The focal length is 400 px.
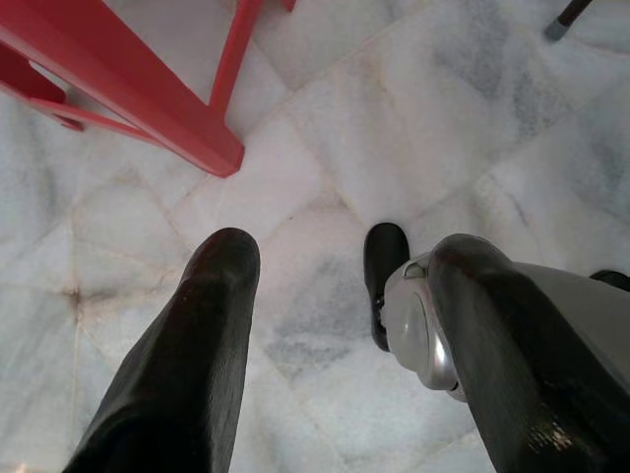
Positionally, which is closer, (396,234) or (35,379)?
(396,234)

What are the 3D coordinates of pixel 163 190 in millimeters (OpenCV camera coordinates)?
(-260, -80, 678)

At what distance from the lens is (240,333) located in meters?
0.08

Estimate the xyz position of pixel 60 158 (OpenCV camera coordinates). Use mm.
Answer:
(-452, -141, 702)

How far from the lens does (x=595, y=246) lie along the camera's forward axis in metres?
0.61

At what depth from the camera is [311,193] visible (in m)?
0.65

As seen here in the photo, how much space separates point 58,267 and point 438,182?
66.5 cm

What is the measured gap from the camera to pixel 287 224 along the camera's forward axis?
65.4 cm

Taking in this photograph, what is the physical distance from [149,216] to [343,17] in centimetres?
45.8

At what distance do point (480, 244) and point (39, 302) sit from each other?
82.2cm

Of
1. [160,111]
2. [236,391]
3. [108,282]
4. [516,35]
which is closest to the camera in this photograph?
[236,391]

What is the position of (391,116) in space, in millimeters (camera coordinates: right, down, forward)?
(116, -192, 636)

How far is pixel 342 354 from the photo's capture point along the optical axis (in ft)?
2.11

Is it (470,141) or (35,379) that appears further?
(35,379)

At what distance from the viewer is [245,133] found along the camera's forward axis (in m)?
0.66

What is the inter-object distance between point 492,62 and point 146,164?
585 millimetres

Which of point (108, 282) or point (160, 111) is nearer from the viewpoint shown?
point (160, 111)

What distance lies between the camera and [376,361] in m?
0.64

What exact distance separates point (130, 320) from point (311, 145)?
0.43 metres

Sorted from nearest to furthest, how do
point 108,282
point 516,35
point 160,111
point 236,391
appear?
1. point 236,391
2. point 160,111
3. point 516,35
4. point 108,282

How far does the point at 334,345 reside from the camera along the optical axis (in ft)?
2.12

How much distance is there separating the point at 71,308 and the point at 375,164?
0.58 metres

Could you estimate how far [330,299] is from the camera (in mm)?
646
